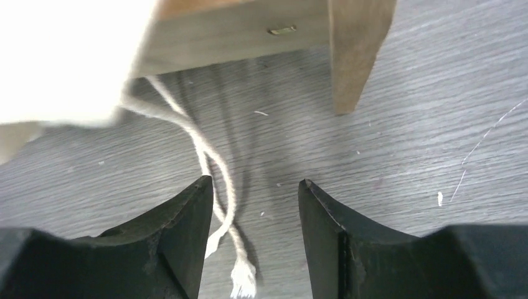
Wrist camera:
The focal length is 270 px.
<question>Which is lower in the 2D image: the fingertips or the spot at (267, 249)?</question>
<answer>The spot at (267, 249)</answer>
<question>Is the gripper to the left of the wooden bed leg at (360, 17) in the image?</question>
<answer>Yes</answer>
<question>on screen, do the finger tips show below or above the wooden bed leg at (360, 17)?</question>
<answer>Below</answer>
